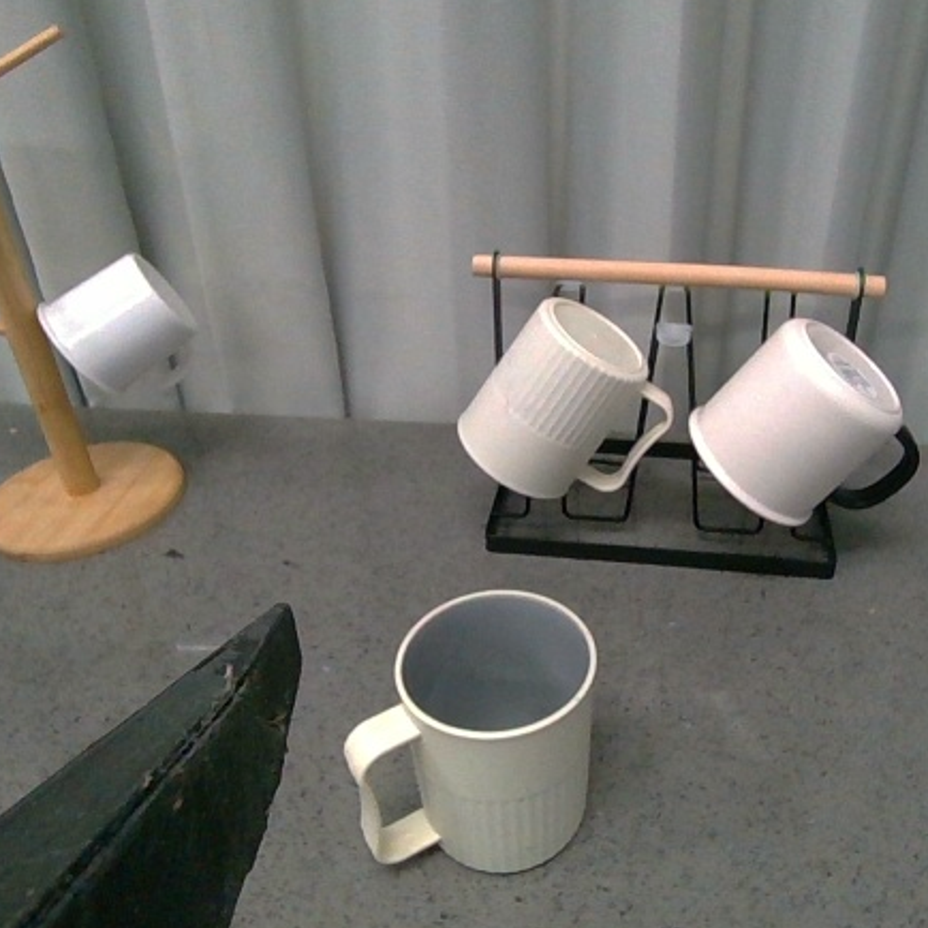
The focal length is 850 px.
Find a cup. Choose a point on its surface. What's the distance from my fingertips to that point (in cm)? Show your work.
Where the fingertips would meet: pixel (628, 627), depth ≈ 10.0 cm
Cup: pixel (497, 666), depth ≈ 40.8 cm
Ahead = object depth - fingertip depth = 40.8 - 10.0 = 30.8 cm
Right of the fingertips ≈ -3.9 cm
Down from the fingertips ≈ 8.8 cm
Distance = √(ahead² + right² + down²) = √(30.8² + (-3.9)² + 8.8²) = 32.3 cm
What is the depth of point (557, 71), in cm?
58.7
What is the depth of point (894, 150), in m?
0.607
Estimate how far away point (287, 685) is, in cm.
9.5
